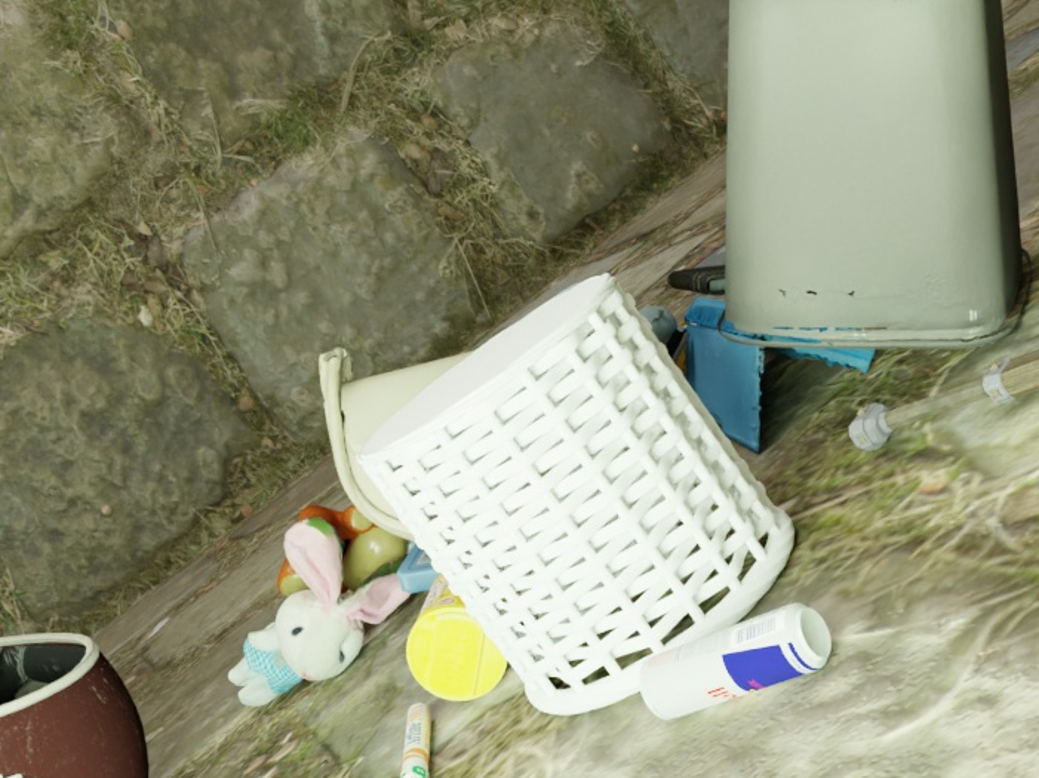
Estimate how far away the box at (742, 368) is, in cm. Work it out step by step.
Edges: (687, 309), (868, 370)
Actual size ≈ 15.1 cm
Size in pixels = sqrt((868 - 687)^2 + (370 - 309)^2) = 191 px
Focal length ≈ 1360 px
Depth = focal length * actual size / size in pixels = 1360 * 15.1 / 191 = 107.5 cm
